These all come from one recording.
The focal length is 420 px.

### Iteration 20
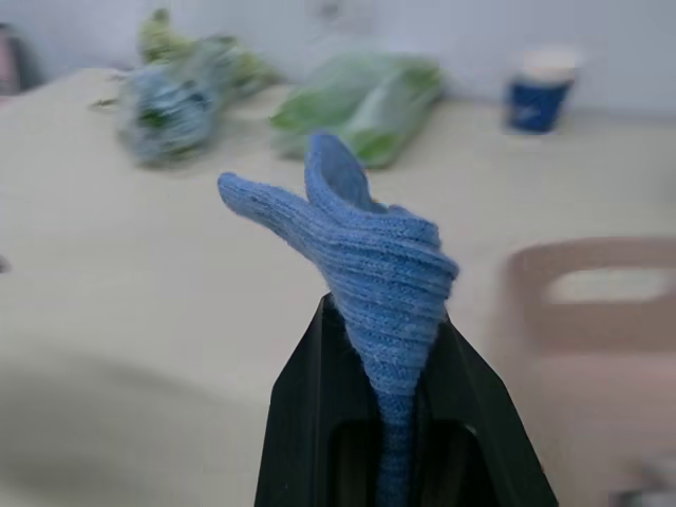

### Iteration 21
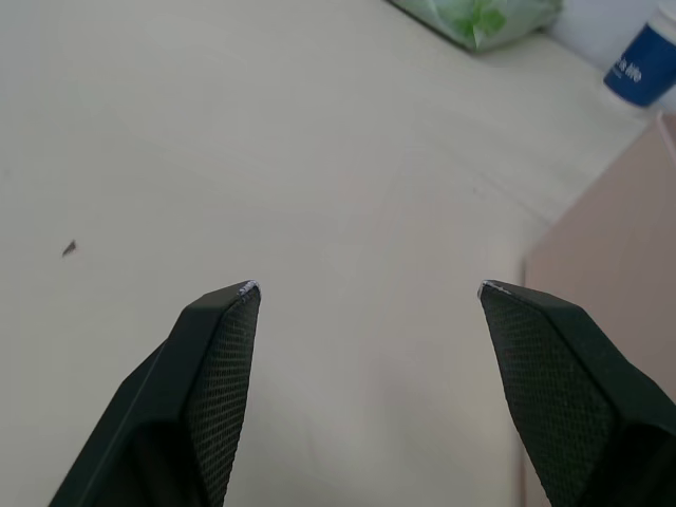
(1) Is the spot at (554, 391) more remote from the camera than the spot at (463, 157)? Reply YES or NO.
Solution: NO
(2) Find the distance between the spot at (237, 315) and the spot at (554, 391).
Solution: approx 6.0 cm
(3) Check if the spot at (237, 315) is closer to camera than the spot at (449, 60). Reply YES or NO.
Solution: YES
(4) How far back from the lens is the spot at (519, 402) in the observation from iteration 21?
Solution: Roughly 8.4 cm from the viewpoint.
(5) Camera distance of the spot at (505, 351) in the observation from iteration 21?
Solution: Roughly 9.2 cm.
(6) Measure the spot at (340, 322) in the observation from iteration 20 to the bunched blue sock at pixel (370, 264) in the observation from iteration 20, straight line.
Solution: Approximately 1.4 cm.
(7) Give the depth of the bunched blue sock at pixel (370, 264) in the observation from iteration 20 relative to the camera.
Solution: It's 6.4 cm away.
